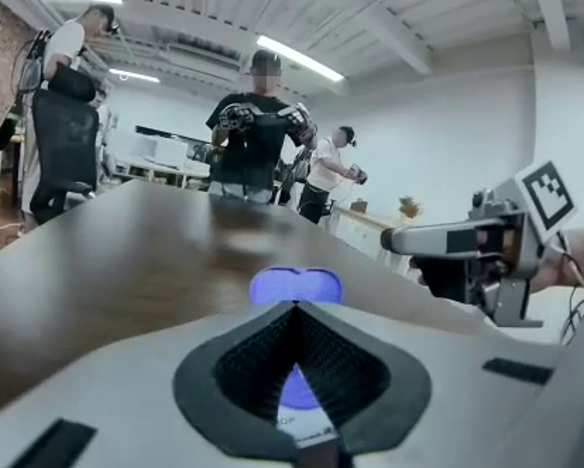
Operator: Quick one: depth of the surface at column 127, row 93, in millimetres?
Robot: 3659 millimetres.
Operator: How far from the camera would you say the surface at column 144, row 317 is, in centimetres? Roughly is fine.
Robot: 22 centimetres.
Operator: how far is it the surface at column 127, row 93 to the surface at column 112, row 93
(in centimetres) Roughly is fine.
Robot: 41 centimetres.
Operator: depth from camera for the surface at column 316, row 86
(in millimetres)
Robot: 3723 millimetres.
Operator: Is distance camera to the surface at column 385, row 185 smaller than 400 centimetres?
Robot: Yes.
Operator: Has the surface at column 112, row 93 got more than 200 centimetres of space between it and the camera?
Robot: Yes.
